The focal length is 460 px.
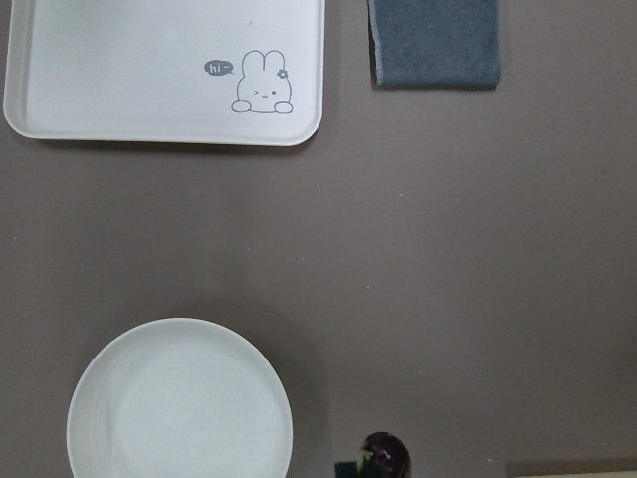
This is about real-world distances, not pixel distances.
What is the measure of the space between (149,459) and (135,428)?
31 mm

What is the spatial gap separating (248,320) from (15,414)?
23.6 cm

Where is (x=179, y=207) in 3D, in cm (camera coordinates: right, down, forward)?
(-13.6, -2.9, 44.6)

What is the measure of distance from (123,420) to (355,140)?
34.3cm

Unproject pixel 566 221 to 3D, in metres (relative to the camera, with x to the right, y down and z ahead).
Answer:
(0.238, -0.015, 0.443)

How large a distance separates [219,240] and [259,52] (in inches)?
7.49

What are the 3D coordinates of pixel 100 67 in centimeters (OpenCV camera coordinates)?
(-21.8, -16.9, 45.6)

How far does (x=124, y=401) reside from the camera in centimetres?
42.7

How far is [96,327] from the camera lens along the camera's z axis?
438 mm

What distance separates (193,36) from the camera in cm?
45.8

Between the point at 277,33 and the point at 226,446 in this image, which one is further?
the point at 277,33

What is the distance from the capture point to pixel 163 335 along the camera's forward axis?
0.42 metres

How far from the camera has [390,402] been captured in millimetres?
431

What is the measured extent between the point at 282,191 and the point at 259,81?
11.2cm

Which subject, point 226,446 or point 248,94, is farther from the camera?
point 248,94

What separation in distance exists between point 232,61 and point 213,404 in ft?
1.09

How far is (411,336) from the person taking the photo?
0.44 metres

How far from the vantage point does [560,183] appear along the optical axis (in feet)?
1.46

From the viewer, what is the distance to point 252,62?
45.5cm

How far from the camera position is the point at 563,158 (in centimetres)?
44.8
